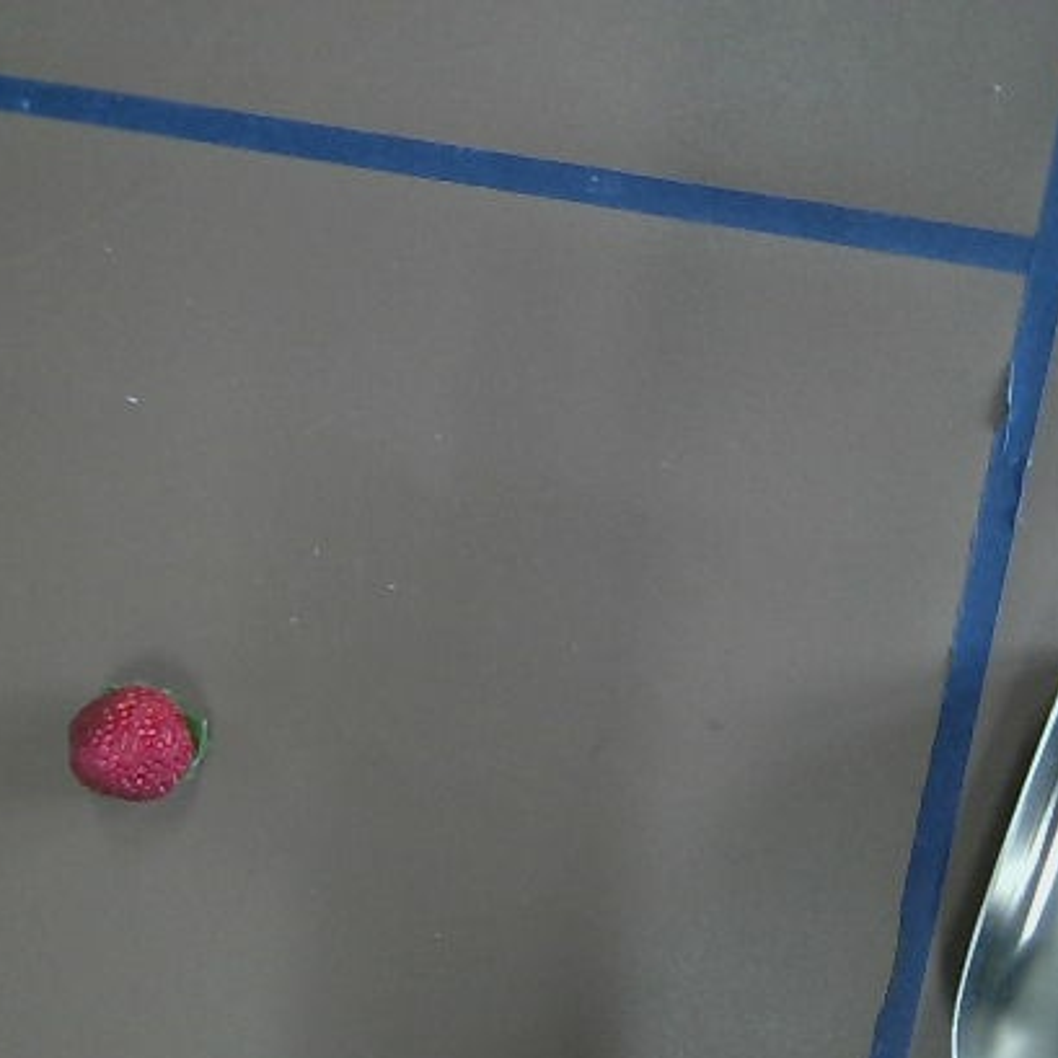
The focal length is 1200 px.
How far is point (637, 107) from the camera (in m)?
0.324
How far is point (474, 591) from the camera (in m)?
0.330
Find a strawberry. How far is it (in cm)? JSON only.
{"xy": [133, 743], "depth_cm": 31.4}
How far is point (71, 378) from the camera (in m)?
0.338
